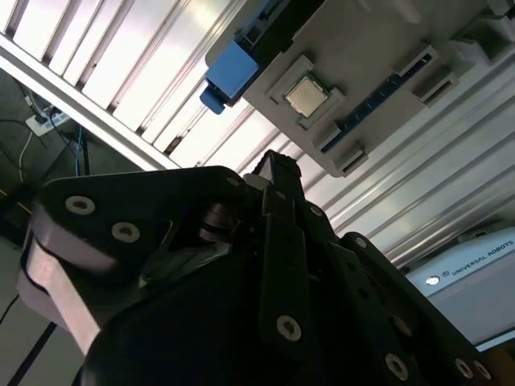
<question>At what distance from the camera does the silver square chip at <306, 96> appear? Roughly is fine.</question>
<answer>The camera is separated from the silver square chip at <306, 96> by 33cm.</answer>
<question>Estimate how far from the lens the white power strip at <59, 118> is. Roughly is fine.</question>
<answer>The z-distance from the camera to the white power strip at <59, 118> is 121cm.</answer>
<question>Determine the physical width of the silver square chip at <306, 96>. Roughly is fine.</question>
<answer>Width-wise, the silver square chip at <306, 96> comes in at 3cm.</answer>
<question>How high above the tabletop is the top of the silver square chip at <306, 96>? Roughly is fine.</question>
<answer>Measured up from the tabletop, the highest point of the silver square chip at <306, 96> is at 2cm.</answer>
